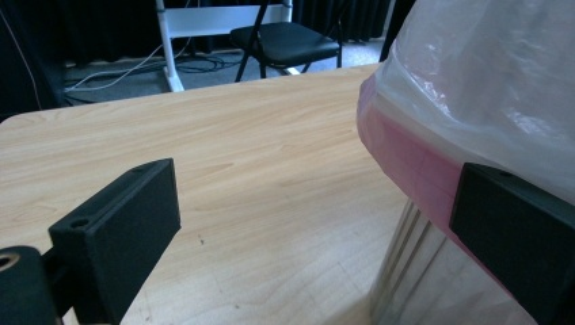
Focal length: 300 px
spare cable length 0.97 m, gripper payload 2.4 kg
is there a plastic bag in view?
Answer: Yes, on the right.
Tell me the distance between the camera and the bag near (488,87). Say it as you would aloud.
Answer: ninety-five millimetres
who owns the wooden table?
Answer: Can't tell from the photo who owns it.
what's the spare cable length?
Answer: 0.97 m
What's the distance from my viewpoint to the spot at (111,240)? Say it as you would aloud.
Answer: sixty-three millimetres
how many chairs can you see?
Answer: One chair.
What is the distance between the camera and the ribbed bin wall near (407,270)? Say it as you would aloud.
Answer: one hundred seventy-three millimetres
